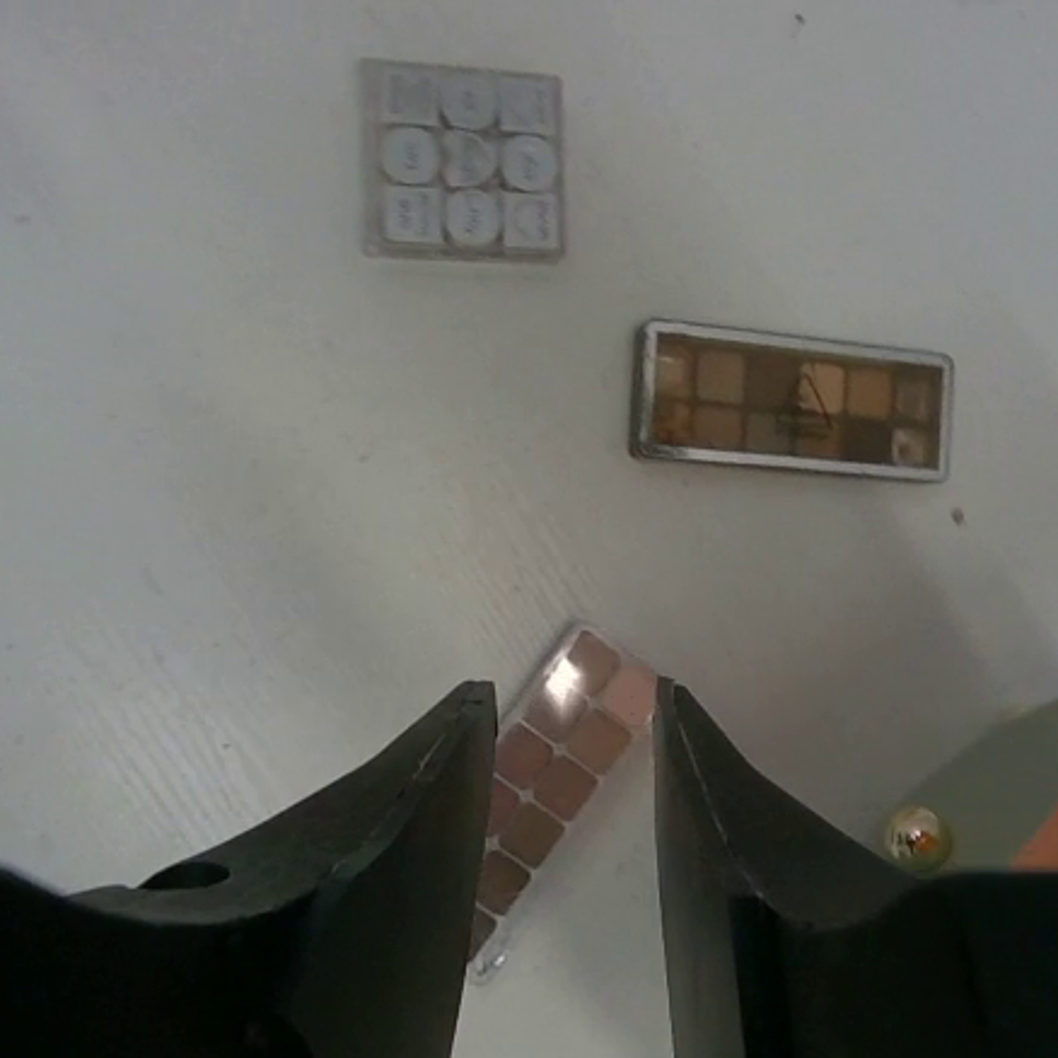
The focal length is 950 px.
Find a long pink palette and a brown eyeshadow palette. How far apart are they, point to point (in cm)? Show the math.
Long pink palette: at (564, 750), depth ≈ 35.2 cm
Brown eyeshadow palette: at (793, 399), depth ≈ 36.6 cm
Difference in the image plane ≈ 15.9 cm
Depth difference = 36.6 − 35.2 = 1.4 cm
Total distance = √(difference in the image plane² + depth difference²) = √(15.9² + 1.4²) = 16.0 cm
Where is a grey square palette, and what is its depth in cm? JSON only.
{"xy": [464, 192], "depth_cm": 33.0}
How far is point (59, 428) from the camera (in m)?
0.312
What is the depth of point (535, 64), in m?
0.345
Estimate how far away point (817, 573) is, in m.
0.378
